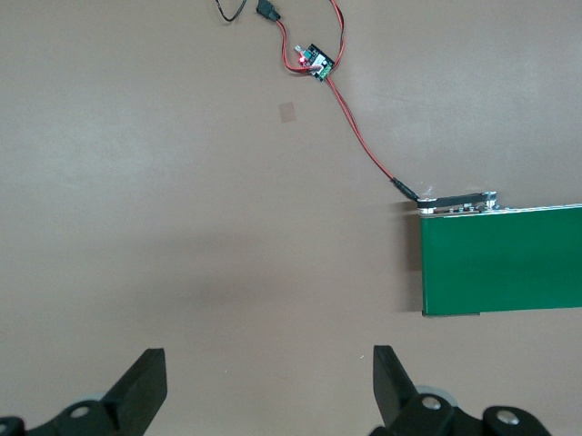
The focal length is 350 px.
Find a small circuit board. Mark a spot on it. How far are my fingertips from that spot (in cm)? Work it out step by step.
Where the fingertips would meet: pixel (271, 355), depth ≈ 16.4 cm
Small circuit board: pixel (312, 56), depth ≈ 54.1 cm
Forward = object depth - fingertip depth = 54.1 - 16.4 = 37.7 cm
Right of the fingertips ≈ 3.9 cm
Down from the fingertips ≈ -31.7 cm
Straight-line distance = √(forward² + right² + down²) = √(37.7² + 3.9² + (-31.7)²) = 49.4 cm
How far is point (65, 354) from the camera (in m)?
0.662
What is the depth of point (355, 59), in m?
0.544
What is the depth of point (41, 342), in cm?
66.2
